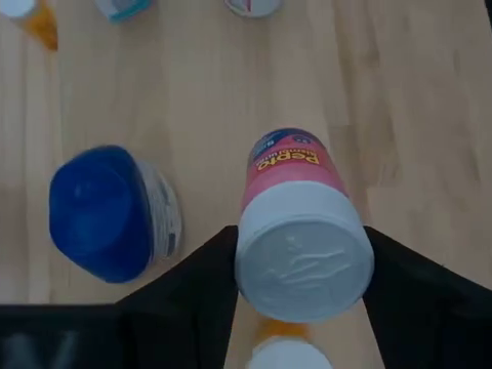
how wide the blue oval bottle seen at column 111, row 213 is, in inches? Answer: 2.5 in
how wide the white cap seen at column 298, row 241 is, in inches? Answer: 1.4 in
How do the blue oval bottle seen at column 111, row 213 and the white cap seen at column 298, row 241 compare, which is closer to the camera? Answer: the white cap
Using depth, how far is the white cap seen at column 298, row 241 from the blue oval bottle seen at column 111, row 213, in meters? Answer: 0.098 m
